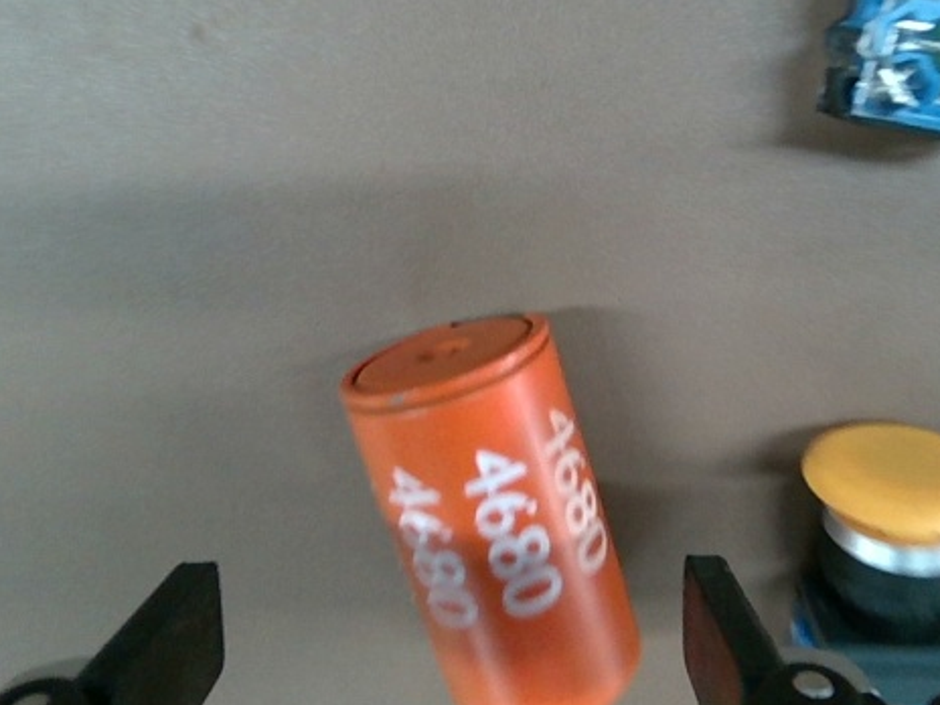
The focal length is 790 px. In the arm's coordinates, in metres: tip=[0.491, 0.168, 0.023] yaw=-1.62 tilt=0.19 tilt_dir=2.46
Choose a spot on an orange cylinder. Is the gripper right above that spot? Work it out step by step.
Orange cylinder: at (466, 432)
Where the gripper would land: (457, 577)
Offset right in the picture ≈ 0.003 m
Offset up in the picture ≈ 0.035 m
Picture right, in the arm's axes = (cos(yaw), sin(yaw)) = (cos(-1.62), sin(-1.62)) = (-0.049, -0.999)
Picture up, in the arm's axes = (-sin(yaw), cos(yaw)) = (0.999, -0.049)
Move = offset right · picture right + offset up · picture up = 0.003 · (-0.049, -0.999) + 0.035 · (0.999, -0.049) = (0.035, -0.005) m
Target = tip + move = (0.491, 0.168) + (0.035, -0.005) = (0.526, 0.163) m
Length of the move = √(0.035² + (-0.005)²) = 0.035 m
Lined up (within 0.02 m)? 0.035 ≥ 0.02, so no
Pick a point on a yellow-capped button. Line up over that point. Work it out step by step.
Yellow-capped button: at (908, 485)
Where the gripper would land: (457, 577)
Offset right in the picture ≈ 0.092 m
Offset up in the picture ≈ 0.020 m
Picture right, in the arm's axes = (cos(yaw), sin(yaw)) = (cos(-1.62), sin(-1.62)) = (-0.049, -0.999)
Picture up, in the arm's axes = (-sin(yaw), cos(yaw)) = (0.999, -0.049)
Move = offset right · picture right + offset up · picture up = 0.092 · (-0.049, -0.999) + 0.020 · (0.999, -0.049) = (0.015, -0.093) m
Target = tip + move = (0.491, 0.168) + (0.015, -0.093) = (0.506, 0.075) m
Length of the move = √(0.015² + (-0.093)²) = 0.094 m
Lined up before the move (within 0.02 m)? 0.094 ≥ 0.02, so no
